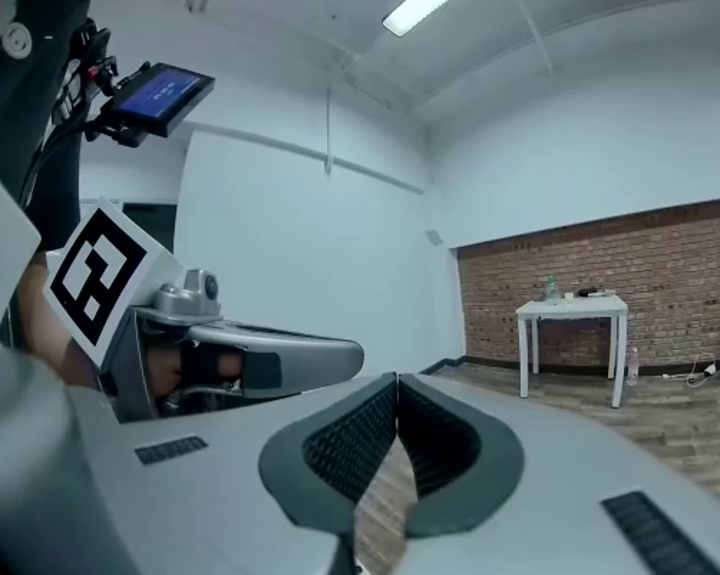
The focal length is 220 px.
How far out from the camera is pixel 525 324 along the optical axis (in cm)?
136.0

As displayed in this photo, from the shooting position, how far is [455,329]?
2.364 meters

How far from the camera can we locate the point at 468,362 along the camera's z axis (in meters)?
2.385

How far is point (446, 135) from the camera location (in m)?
2.125

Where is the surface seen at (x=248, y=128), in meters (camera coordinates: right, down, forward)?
(-0.836, -1.107, 1.264)

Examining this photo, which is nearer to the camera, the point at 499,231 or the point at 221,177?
the point at 221,177

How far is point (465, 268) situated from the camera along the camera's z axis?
7.658 ft

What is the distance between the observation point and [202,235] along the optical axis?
1.171 m

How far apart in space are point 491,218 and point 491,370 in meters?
1.652

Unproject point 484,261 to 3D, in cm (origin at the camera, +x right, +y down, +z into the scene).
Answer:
(136.5, -27.4, 212.7)

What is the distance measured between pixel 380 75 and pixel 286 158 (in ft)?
4.861

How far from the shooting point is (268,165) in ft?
4.519

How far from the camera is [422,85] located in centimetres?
177.0

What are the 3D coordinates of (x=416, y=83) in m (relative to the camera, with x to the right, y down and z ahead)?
(0.554, -2.274, 1.765)

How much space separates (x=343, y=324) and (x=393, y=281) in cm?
64.5

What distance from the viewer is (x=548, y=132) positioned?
1233 mm

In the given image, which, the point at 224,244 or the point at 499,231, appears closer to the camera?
the point at 224,244

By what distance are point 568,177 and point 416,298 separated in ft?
6.165

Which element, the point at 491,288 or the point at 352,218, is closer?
the point at 352,218

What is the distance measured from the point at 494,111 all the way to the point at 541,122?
1.830 feet

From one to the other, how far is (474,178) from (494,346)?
1896 millimetres
